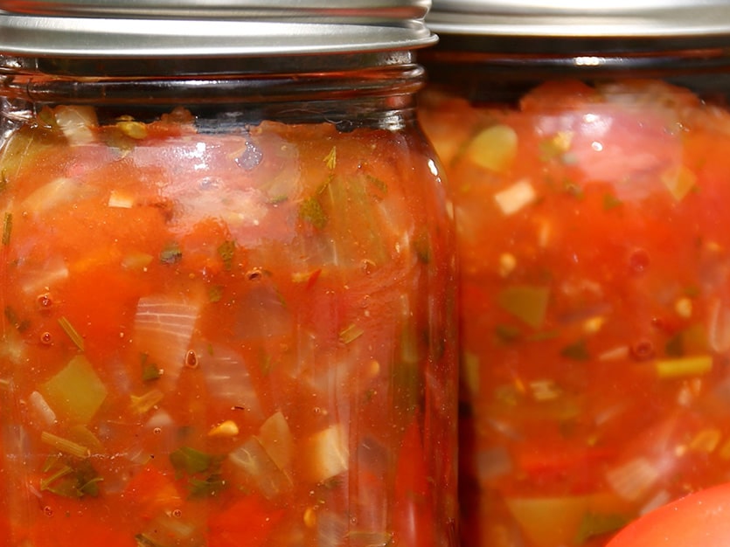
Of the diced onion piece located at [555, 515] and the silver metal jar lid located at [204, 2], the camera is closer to the silver metal jar lid.
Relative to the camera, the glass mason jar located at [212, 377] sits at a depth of 0.37m.
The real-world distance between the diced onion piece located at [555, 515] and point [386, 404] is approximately 0.05m.
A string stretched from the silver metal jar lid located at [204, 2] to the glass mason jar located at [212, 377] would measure 0.06m.
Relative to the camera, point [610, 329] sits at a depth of 0.41m.
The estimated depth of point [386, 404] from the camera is 0.38m.
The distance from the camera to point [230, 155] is 0.37m.
